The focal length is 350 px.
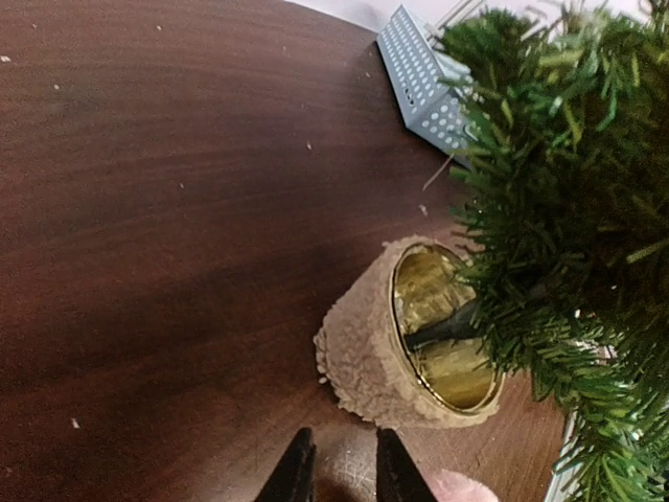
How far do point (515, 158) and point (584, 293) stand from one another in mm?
53

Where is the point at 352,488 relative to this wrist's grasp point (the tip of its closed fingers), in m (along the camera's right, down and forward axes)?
(0.004, 0.073, 0.076)

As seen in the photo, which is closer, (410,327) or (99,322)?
(99,322)

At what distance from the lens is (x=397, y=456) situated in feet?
0.245

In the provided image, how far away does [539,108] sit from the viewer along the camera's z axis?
92mm

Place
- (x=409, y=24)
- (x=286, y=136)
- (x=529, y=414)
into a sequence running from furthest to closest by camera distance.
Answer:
(x=409, y=24), (x=529, y=414), (x=286, y=136)

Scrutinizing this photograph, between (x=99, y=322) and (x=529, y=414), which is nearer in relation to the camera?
(x=99, y=322)

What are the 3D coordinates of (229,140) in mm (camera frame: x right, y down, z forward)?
(-80, -85, 228)

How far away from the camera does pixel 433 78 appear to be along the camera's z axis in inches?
14.82

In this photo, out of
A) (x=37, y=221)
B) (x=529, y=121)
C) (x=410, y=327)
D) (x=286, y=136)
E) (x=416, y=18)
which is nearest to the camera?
(x=529, y=121)

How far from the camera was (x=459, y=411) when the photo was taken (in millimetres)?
153

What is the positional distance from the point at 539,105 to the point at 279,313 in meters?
0.162

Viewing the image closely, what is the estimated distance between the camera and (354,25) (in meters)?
0.515

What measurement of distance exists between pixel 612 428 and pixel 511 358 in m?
0.055

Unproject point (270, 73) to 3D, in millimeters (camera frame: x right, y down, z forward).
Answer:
(-69, -178, 295)

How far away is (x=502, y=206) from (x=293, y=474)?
10.7 cm

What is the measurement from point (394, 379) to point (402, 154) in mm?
290

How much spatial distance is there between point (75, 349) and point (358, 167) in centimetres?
25.9

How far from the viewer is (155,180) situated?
0.589 feet

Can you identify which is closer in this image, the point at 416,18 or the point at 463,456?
the point at 463,456

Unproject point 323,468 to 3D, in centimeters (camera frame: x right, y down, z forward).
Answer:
(-1.1, 10.9, 16.6)

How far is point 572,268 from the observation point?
0.105 metres

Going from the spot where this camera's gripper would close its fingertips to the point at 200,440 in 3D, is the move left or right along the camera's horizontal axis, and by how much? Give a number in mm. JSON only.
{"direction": "left", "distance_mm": 66}

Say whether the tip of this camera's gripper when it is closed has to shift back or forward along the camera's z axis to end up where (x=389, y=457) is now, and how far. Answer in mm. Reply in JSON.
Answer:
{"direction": "back", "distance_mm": 18}

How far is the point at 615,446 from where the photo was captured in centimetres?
7.6

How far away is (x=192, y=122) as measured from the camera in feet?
0.705

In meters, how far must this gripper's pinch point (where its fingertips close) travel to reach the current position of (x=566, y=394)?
0.077
